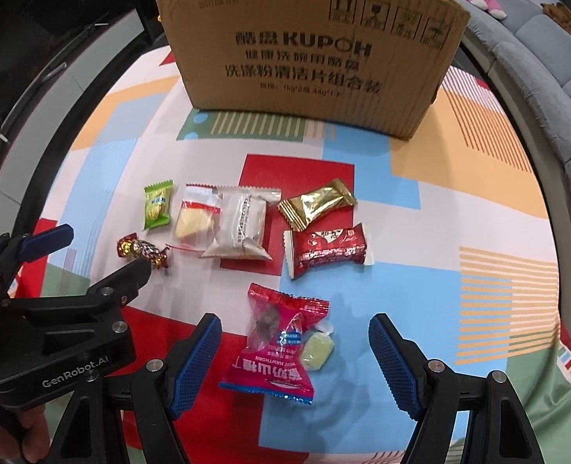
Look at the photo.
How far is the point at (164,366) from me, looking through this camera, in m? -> Roughly 0.072 metres.
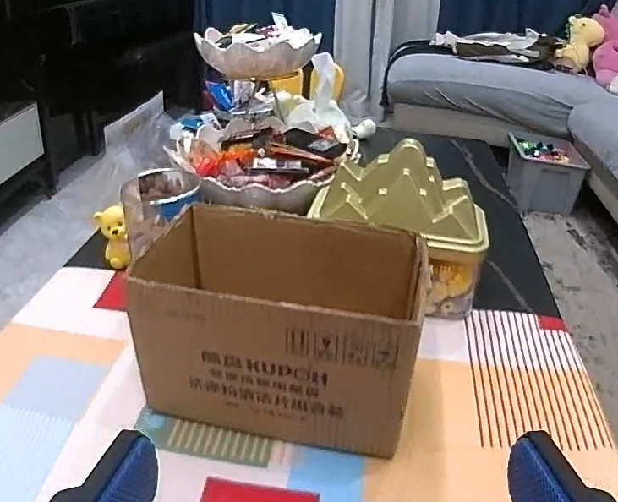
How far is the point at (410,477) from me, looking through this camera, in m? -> Roughly 0.406 metres.
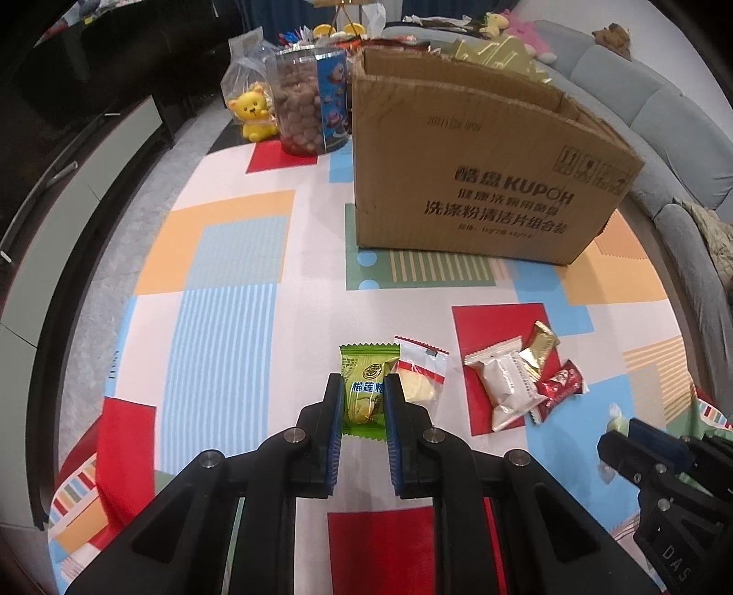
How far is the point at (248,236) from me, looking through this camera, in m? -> Roughly 0.259 metres.
